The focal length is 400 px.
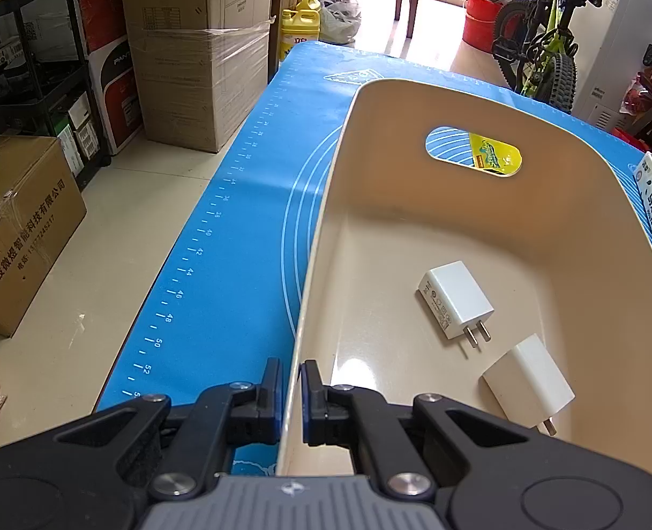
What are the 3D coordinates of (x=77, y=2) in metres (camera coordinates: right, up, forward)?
(-0.551, 0.607, 0.631)

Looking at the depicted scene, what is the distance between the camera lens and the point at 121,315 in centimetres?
73.2

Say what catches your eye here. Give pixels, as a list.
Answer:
- cream plastic bin (320, 254)

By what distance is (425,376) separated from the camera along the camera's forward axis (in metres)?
0.252

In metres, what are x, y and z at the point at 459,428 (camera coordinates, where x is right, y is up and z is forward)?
(0.030, -0.036, 0.079)

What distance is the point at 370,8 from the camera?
206.6 centimetres

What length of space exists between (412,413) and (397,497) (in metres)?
0.038

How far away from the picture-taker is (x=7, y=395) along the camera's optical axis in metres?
0.583

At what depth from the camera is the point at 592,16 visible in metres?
1.087

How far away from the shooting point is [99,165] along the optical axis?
978 mm

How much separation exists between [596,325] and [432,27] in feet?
7.874

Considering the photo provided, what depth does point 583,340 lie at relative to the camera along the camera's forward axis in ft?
0.798

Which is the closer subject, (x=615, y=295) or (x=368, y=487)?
(x=368, y=487)

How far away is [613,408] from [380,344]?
168 millimetres

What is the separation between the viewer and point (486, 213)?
321 millimetres

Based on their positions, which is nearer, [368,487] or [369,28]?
[368,487]

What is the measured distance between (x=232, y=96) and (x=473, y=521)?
1.127 meters

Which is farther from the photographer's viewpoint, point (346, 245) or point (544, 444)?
point (346, 245)
